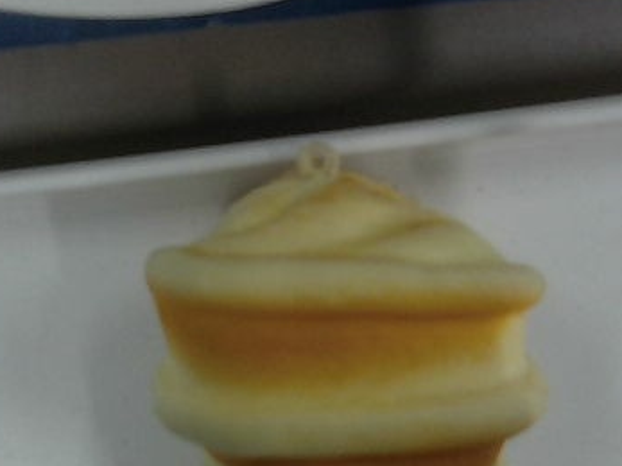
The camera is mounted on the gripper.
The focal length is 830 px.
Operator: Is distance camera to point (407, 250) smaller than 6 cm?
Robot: No.
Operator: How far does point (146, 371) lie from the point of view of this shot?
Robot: 15.9 cm.
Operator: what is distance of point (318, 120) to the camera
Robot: 14.5 cm.
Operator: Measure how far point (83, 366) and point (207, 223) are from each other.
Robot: 3.8 cm.
